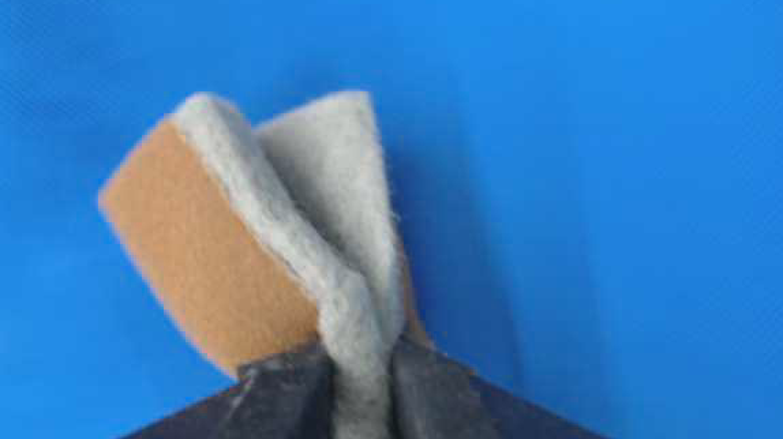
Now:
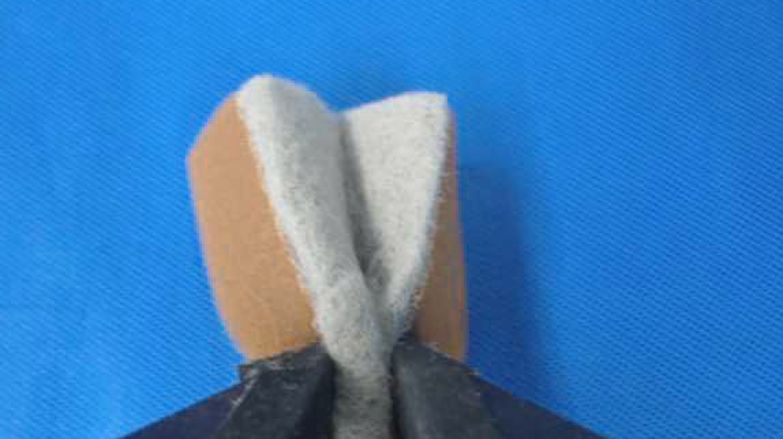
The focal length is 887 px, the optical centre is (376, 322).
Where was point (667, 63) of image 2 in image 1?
out of view
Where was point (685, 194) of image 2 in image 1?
out of view
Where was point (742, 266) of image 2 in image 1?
out of view
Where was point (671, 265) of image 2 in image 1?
out of view
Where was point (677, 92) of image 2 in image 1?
out of view
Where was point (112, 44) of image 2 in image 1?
out of view
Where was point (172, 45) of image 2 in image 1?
out of view
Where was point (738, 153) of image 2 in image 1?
out of view
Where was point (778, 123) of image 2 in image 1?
out of view
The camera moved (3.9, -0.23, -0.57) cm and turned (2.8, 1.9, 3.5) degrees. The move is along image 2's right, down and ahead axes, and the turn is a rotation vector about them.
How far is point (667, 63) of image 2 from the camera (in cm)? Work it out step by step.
In image 1: out of view, so can't triangulate
Depth ~ 21.1 cm
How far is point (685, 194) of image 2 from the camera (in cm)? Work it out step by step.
In image 1: out of view, so can't triangulate
Depth ~ 20.5 cm
